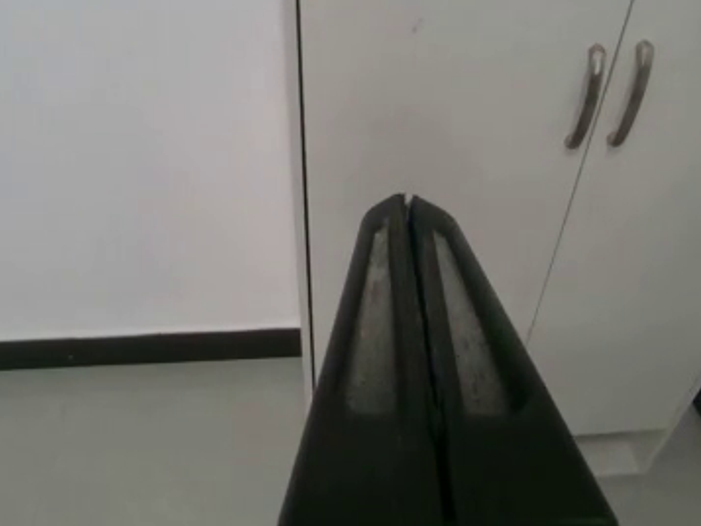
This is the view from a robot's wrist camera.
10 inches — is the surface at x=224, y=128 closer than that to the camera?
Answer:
Nope
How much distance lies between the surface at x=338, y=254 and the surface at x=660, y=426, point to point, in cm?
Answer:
55.3 centimeters
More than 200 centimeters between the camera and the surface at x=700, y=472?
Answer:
Nope
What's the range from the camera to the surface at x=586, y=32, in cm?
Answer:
44.1 centimeters
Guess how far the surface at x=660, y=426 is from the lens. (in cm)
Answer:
84.2 centimeters
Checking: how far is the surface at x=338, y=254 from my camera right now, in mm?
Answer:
557 millimeters
